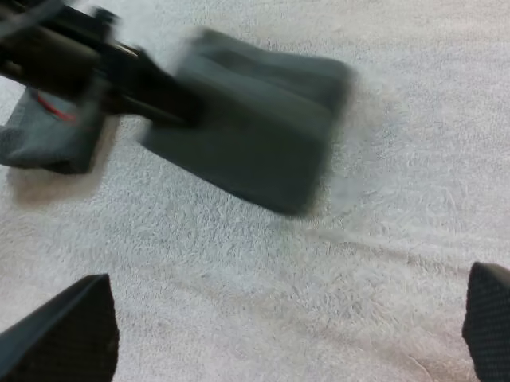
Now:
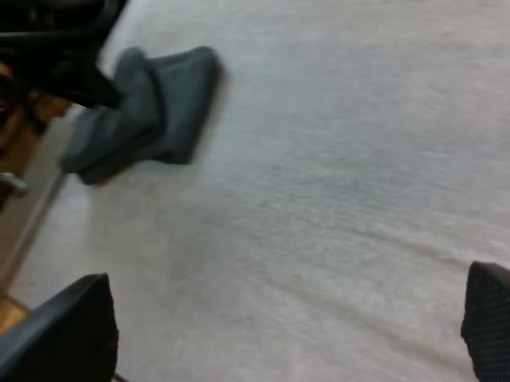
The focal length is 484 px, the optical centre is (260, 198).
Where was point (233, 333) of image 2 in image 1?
[143, 342]
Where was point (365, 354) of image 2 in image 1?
[275, 344]
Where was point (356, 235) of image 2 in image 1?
[259, 230]
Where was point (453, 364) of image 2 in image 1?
[356, 343]
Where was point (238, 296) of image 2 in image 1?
[147, 304]
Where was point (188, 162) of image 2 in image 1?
[84, 172]
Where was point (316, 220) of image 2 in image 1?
[220, 218]
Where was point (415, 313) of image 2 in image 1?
[319, 298]
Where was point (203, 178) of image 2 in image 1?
[102, 187]
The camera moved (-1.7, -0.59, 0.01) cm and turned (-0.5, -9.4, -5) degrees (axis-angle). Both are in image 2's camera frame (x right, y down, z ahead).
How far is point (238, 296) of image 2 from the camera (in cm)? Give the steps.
Match in image 1: (147, 304)
Lens distortion: small
With the camera's turn undone = (147, 304) rotated by (0.5, 9.4, 5) degrees = (220, 290)
Parallax in x = 220 - 238 = -18 px
Pixels from centre = 220 - 260 = -40 px
Depth = (focal length * move right - pixels from centre * move ahead) / parallax = (484 * (-1.7) - (-40) * 0.01) / (-18) = (-822.8 - (-0.4)) / (-18) = -822.4 / (-18) = 45.7 cm
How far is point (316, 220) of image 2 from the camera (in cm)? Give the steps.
Match in image 1: (220, 218)
Lens distortion: small
With the camera's turn undone = (220, 218) rotated by (0.5, 9.4, 5) degrees = (298, 214)
Parallax in x = 298 - 316 = -18 px
Pixels from centre = 298 - 260 = 38 px
Depth = (focal length * move right - pixels from centre * move ahead) / parallax = (484 * (-1.7) - 38 * 0.01) / (-18) = (-822.8 - 0.38) / (-18) = -823.18 / (-18) = 45.7 cm
